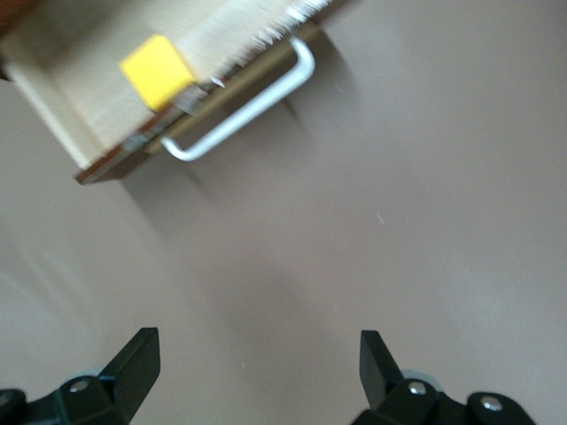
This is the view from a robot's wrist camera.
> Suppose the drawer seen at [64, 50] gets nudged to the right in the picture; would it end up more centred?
Yes
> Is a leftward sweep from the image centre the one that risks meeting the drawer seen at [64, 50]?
Yes
